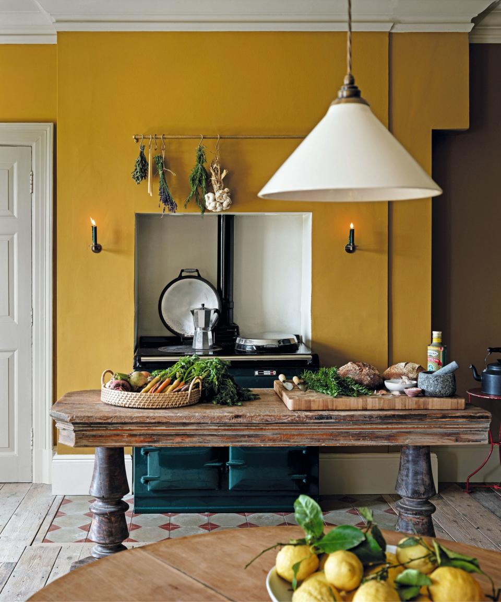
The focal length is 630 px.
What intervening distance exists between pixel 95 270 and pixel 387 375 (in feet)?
6.85

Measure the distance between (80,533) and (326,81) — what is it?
3.20 m

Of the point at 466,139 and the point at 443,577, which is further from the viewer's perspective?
the point at 466,139

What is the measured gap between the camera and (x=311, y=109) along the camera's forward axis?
13.9ft

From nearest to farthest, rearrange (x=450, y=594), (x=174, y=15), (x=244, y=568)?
(x=450, y=594), (x=244, y=568), (x=174, y=15)

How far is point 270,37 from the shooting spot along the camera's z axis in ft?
13.8

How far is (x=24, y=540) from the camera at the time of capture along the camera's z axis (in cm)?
347

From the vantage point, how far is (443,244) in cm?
452

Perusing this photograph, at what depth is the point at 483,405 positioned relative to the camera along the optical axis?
456 centimetres

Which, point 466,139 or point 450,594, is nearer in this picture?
point 450,594

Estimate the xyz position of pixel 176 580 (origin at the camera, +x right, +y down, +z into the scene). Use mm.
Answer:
(-166, 628, 1427)

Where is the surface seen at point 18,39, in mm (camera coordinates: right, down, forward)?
(-1593, -1794, 4355)

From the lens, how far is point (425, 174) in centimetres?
133

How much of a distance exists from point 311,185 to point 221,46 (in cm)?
327

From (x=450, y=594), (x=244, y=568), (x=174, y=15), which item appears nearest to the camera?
(x=450, y=594)

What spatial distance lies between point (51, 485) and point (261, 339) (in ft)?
5.89

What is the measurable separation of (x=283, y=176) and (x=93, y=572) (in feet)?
3.24

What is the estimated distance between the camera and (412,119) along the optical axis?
4.25m

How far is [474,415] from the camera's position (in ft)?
8.58

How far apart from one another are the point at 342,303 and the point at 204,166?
1301 millimetres

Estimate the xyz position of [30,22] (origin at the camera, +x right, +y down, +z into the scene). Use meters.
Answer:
(-1.49, -1.88, 4.28)

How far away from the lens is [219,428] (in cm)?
254

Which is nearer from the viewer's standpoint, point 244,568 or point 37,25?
point 244,568
